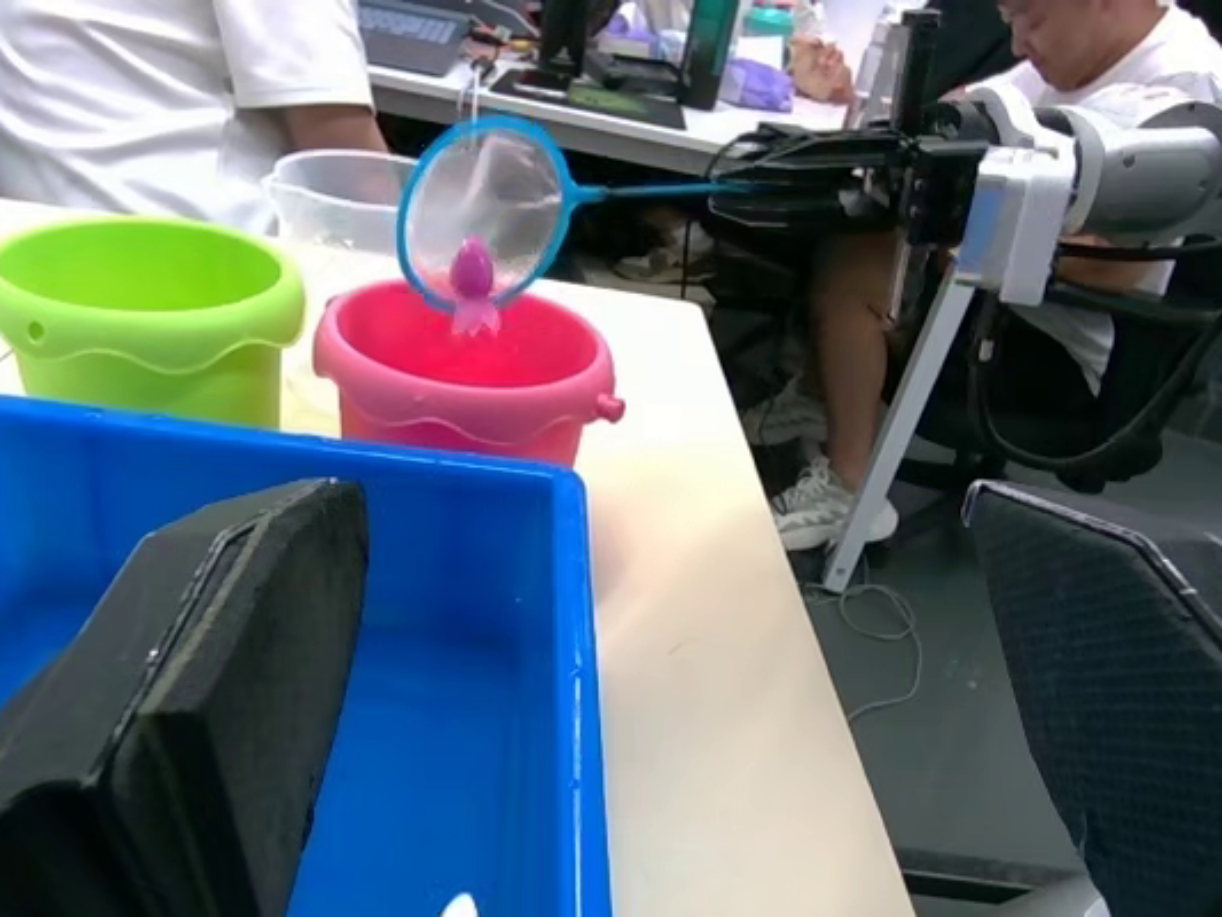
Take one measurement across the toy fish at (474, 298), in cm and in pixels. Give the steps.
Physical span ≈ 3.7 cm
Edge pixels: (471, 239), (476, 333)
Span in pixels = √((476 - 471)² + (333 - 239)²) = 94 px
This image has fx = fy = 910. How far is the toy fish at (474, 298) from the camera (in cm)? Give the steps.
Distance from the camera = focal length · physical span / span in pixels = 910 · 3.7 / 94 = 35.8 cm
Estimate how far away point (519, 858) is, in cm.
24.6
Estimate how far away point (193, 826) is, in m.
0.06
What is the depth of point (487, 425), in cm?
32.1
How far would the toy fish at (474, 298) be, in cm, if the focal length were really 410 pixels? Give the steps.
Distance from the camera = focal length · physical span / span in pixels = 410 · 3.7 / 94 = 16.1 cm
